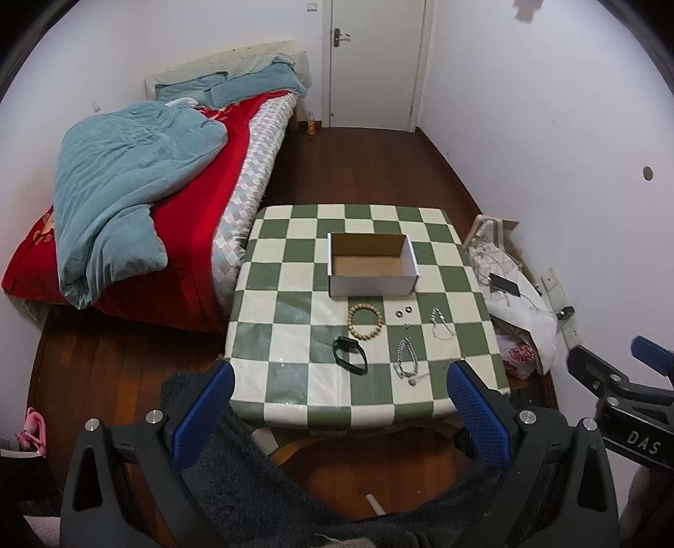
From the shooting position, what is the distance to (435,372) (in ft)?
1.451

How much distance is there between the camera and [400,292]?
0.534 m

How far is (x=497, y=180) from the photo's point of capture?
111.6 cm

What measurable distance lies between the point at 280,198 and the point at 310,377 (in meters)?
1.240

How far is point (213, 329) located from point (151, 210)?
16.67 inches

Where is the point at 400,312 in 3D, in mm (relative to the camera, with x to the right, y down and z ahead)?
(126, 54, 516)

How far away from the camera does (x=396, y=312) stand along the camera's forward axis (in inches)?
20.28

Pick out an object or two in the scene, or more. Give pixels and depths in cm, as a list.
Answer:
- checkered counter (290,295): 53.2 cm

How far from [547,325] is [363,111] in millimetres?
2268

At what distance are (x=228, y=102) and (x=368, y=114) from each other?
129.3 cm

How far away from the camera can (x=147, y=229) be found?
1.623 feet

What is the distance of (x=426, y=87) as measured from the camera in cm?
173.7

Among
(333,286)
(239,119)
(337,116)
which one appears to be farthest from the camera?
(337,116)

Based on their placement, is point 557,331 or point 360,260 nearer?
point 360,260

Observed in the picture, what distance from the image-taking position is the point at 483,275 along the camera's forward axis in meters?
0.894

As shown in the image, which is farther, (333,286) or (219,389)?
(333,286)

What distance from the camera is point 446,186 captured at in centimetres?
161.3

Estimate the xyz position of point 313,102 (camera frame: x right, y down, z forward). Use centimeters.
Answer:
(-23.5, -166.7, 191.4)
